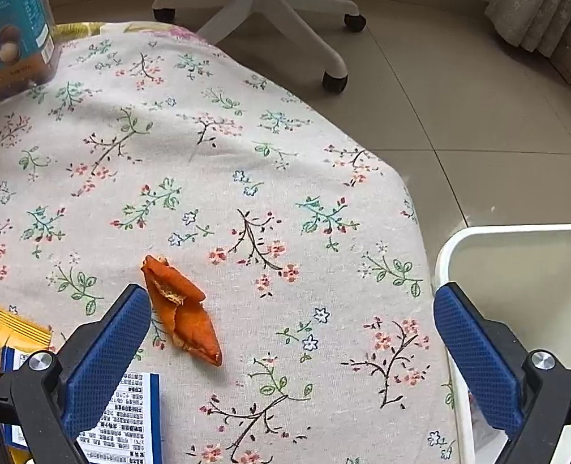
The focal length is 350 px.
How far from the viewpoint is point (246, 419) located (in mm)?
167

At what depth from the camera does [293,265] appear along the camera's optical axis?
0.695 ft

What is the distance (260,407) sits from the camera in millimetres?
170

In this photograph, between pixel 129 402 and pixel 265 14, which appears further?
pixel 265 14

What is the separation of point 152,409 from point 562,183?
3.038ft

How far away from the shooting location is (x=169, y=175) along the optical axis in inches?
9.33

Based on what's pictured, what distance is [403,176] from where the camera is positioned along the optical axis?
60.5cm

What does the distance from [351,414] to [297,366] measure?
0.136ft

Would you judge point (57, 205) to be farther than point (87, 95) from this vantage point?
No

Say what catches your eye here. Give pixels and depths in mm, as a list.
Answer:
- smaller peel [181, 314]: 178 mm
- tablecloth [181, 139]: 246 mm
- white bin [538, 241]: 252 mm

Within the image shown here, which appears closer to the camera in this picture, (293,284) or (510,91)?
(293,284)

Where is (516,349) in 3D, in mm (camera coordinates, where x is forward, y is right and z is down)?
(72, 58, 32)

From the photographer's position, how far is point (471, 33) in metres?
0.97

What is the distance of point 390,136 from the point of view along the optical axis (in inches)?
25.68

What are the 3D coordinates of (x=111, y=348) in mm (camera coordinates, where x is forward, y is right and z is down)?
(84, -47, 33)

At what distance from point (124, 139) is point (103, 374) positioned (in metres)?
0.21

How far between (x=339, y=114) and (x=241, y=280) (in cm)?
54.8

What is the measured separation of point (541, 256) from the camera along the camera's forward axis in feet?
0.88
